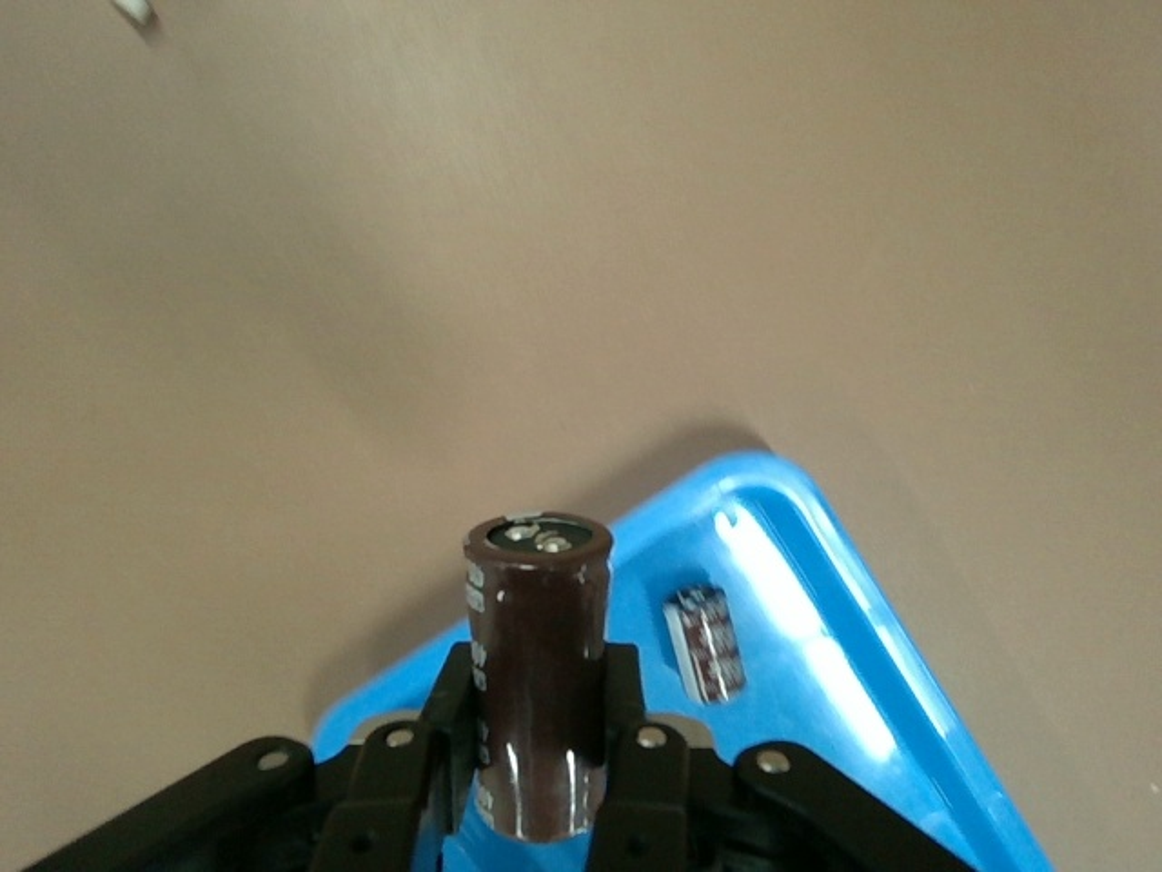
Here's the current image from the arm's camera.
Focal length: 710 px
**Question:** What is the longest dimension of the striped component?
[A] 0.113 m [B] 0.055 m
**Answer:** B

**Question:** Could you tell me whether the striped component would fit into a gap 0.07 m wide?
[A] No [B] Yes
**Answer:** B

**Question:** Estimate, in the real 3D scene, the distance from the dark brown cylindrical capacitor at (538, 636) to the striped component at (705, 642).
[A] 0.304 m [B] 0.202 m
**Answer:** B

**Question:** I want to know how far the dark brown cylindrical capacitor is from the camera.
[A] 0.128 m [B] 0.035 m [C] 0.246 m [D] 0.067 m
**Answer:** A

